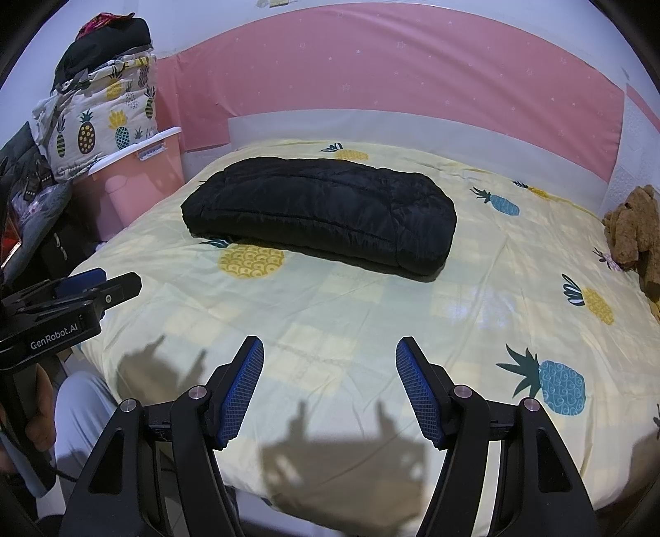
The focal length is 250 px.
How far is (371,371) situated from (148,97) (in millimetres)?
1024

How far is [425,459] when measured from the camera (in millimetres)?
181

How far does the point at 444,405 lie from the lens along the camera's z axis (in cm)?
6.4

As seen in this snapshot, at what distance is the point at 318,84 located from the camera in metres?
0.755

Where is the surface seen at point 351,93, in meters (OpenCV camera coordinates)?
(0.091, -0.668, 0.747)

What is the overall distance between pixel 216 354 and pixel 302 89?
966mm

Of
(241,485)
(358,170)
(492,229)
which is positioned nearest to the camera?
(241,485)

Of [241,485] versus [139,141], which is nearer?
[241,485]

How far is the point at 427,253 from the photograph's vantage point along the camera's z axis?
339 millimetres

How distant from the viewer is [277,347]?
0.923ft

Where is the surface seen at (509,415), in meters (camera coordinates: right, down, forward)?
(0.058, 0.044, 0.056)

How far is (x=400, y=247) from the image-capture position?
34.4 cm

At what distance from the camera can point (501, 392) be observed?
225mm

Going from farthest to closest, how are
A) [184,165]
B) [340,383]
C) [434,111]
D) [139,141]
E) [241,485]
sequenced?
1. [184,165]
2. [434,111]
3. [139,141]
4. [340,383]
5. [241,485]

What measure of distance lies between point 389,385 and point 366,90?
0.919m

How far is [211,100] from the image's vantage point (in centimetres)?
90.2

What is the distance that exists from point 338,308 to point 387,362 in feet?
0.320

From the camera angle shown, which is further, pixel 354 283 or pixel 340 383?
pixel 354 283

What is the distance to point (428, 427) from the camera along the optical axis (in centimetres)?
6.5

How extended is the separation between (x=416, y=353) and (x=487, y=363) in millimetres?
247

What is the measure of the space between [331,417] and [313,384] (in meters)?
0.041

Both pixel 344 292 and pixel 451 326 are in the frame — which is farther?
pixel 344 292

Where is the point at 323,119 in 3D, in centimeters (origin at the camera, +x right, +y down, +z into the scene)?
(-1.3, -60.9, 84.6)
